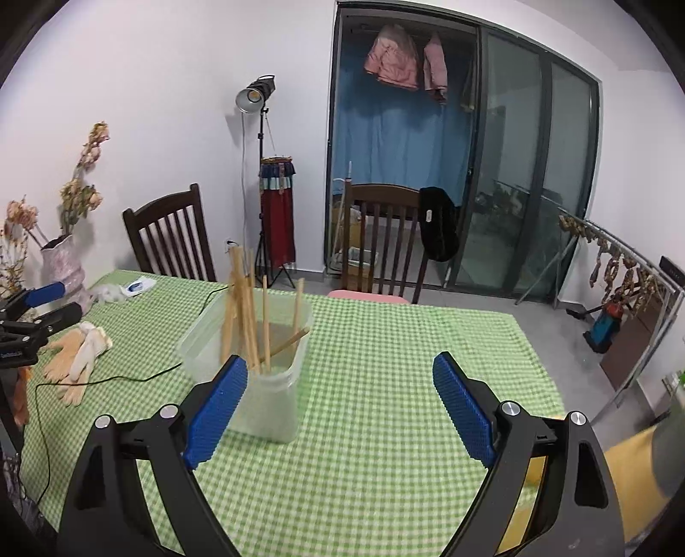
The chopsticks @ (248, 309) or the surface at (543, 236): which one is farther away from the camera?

the surface at (543, 236)

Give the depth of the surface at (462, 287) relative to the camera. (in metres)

2.160 metres

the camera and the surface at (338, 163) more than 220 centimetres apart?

yes

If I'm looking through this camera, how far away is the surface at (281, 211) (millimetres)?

1652 millimetres

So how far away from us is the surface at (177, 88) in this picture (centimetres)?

81.2 centimetres

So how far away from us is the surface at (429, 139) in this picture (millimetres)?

2524 millimetres

